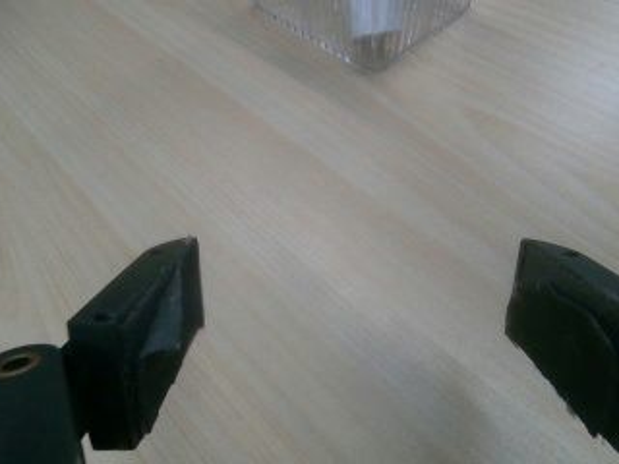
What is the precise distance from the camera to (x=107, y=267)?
16.5 cm

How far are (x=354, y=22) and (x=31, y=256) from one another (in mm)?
170

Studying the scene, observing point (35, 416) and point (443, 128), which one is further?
point (443, 128)

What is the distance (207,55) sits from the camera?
226 millimetres

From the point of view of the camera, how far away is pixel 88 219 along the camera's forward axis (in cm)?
17.8

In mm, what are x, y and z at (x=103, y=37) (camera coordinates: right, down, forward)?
(-119, -112, 243)

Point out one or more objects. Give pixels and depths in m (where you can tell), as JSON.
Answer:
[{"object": "clear ribbed container", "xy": [368, 24]}, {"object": "bare wooden table", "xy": [314, 223], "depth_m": 0.166}]

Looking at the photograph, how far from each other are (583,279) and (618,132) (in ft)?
0.458

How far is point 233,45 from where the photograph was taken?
0.228 metres

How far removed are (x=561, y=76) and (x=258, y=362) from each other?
0.616 feet

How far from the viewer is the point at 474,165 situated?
0.173m

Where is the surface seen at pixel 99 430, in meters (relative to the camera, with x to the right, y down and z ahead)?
(-0.034, 0.032, 0.068)

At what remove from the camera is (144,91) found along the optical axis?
21.6 cm

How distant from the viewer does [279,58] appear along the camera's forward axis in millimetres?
219

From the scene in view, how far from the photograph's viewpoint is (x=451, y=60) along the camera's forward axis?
207mm

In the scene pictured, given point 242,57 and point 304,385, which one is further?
point 242,57

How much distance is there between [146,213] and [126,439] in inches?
4.81

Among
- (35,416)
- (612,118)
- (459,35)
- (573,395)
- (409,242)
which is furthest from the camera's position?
(459,35)
